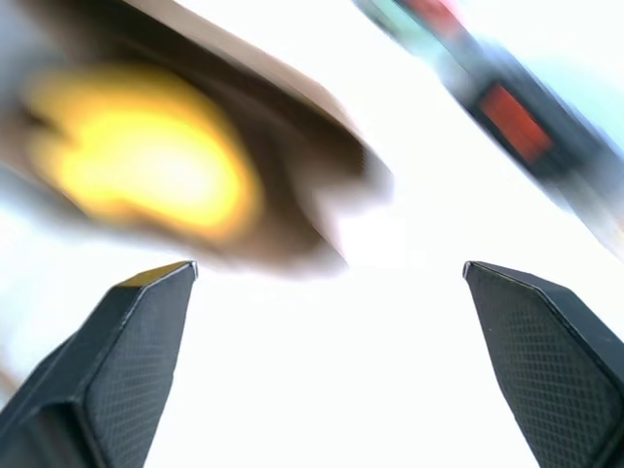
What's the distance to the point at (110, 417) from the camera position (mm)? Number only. 61
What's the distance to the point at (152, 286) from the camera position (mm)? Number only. 77
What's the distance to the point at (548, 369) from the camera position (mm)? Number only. 69
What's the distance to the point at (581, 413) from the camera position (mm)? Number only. 61
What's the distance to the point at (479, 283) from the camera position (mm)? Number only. 97
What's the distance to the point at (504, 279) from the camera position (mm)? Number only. 84
